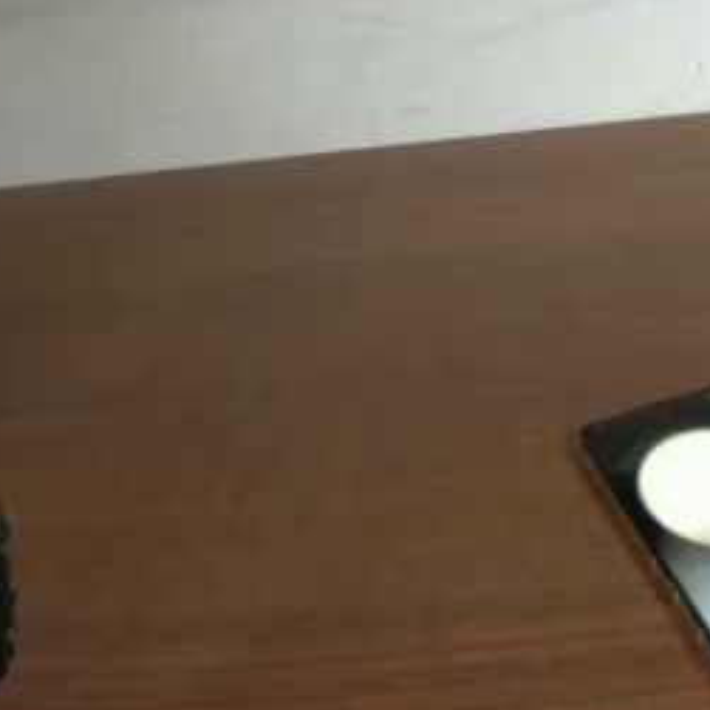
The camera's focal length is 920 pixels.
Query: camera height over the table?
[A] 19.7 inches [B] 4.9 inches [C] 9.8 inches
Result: C
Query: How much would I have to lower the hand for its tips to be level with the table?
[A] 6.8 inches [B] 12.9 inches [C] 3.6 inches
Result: A
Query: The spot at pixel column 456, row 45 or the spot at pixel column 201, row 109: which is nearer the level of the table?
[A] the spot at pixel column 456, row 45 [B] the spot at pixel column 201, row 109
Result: B
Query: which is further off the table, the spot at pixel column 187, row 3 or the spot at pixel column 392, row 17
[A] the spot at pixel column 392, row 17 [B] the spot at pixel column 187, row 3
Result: B
